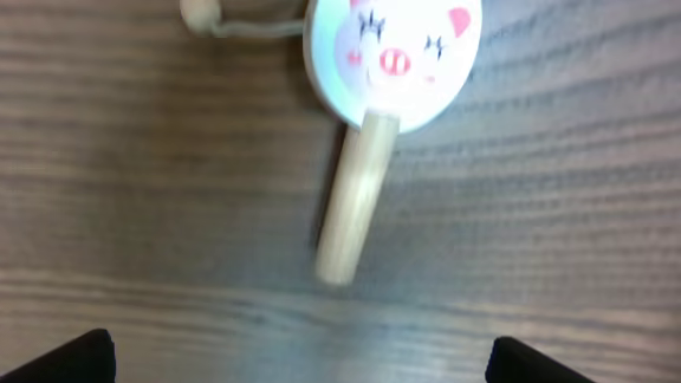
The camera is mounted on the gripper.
Do you know how wide the wooden handle at pixel <367, 149> is in centimeters? Format: JSON Answer: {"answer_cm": 1.4}
The wooden handle at pixel <367, 149> — real length in centimeters? Format: JSON Answer: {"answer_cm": 5.7}
